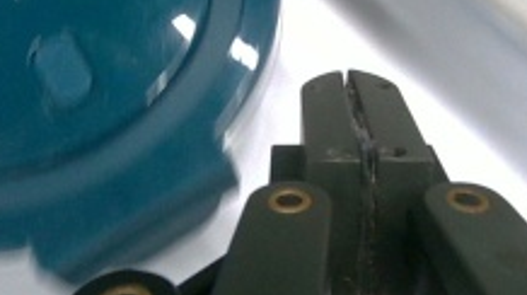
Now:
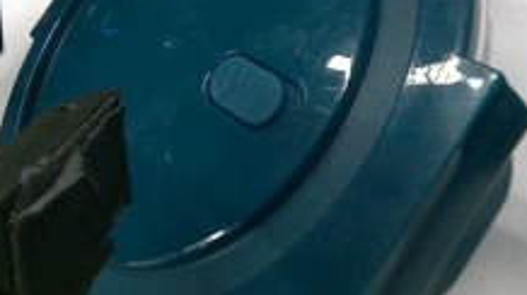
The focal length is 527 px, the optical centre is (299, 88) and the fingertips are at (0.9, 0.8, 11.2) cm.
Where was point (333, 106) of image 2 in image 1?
[118, 122]
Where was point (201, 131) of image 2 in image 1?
[13, 81]
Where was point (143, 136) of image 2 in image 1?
out of view
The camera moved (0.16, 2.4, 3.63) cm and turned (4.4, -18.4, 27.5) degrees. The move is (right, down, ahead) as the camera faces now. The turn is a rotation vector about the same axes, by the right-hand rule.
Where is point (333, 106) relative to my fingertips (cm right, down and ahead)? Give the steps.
In image 1: (118, 122)
Lens distortion: small
With the camera's turn undone = (118, 122) rotated by (-4.4, 18.4, -27.5) degrees = (330, 197)
Disparity in y = 197 - 106 = 91 px
Pixels from centre = 197 - 88 = 109 px
Depth = (focal length × move down - pixels from centre × move ahead) / disparity = (527 × 2.4 - 109 × 3.63) / 91 = (1264.8 - 395.67) / 91 = 869.13 / 91 = 9.6 cm
Right of the camera = (x - centre x) × depth / focal length = (333 - 299) × 9.6 / 527 = 0.6 cm
Down from the camera = (y - centre y) × depth / focal length = (106 - 88) × 9.6 / 527 = 0.3 cm
From the fingertips = (right, down, depth) - fingertips = (0.6, 0.3, 9.6) - (0.9, 0.8, 11.2) = (-0.3, -0.5, -1.6) cm
Would closing now pinch that exact spot? yes
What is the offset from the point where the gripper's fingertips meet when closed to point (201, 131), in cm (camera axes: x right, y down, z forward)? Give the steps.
In image 1: (13, 81)
Lens distortion: small
With the camera's turn undone = (13, 81) rotated by (-4.4, 18.4, -27.5) degrees = (232, 202)
Disparity in y = 202 - 131 = 71 px
Pixels from centre = 202 - 88 = 114 px
Depth = (focal length × move down - pixels from centre × move ahead) / disparity = (527 × 2.4 - 114 × 3.63) / 71 = (1264.8 - 413.82) / 71 = 850.98 / 71 = 12.0 cm
Right of the camera = (x - centre x) × depth / focal length = (201 - 299) × 12.0 / 527 = -2.2 cm
Down from the camera = (y - centre y) × depth / focal length = (131 - 88) × 12.0 / 527 = 1.0 cm
From the fingertips = (right, down, depth) - fingertips = (-2.2, 1.0, 12.0) - (0.9, 0.8, 11.2) = (-3.1, 0.2, 0.8) cm
Would closing now pinch that exact spot? maybe
